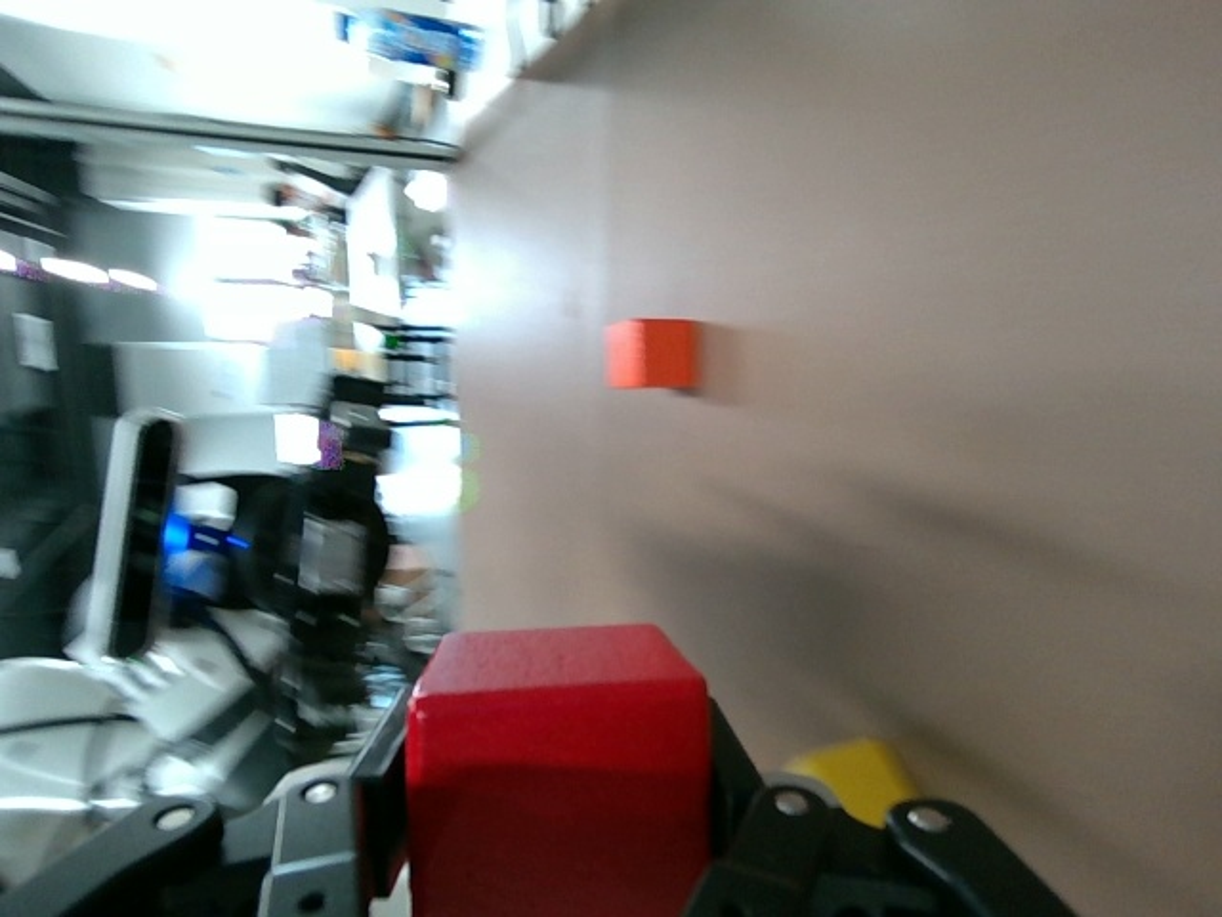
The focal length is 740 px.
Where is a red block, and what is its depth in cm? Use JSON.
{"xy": [562, 755], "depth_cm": 12.6}
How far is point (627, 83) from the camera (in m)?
0.63
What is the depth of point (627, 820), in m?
0.13
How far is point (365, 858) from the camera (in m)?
0.10
